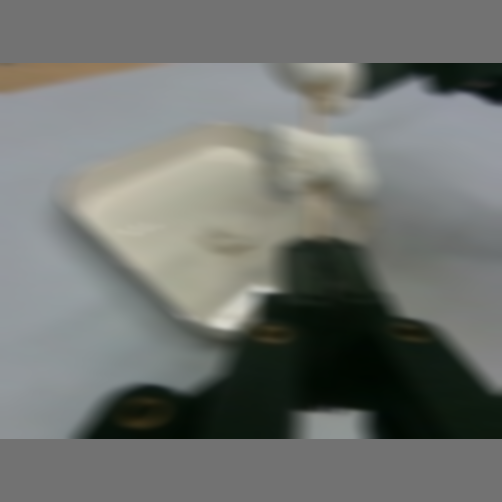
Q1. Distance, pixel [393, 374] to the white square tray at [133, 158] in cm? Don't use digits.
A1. Twenty-four centimetres.

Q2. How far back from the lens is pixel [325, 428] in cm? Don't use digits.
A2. Seventeen centimetres.

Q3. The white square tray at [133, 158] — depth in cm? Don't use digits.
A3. Twenty-seven centimetres.

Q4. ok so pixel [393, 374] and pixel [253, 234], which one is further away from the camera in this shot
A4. Pixel [253, 234].

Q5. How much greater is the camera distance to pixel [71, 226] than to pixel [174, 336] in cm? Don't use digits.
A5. Four centimetres.

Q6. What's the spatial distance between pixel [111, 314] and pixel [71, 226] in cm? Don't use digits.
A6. Seven centimetres.

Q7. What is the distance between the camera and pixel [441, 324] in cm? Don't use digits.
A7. Twenty-two centimetres.

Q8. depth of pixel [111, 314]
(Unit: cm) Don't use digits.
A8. Twenty centimetres.

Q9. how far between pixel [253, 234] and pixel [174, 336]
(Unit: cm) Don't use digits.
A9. Eight centimetres.

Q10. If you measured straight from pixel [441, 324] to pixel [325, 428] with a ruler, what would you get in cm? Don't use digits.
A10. Ten centimetres.

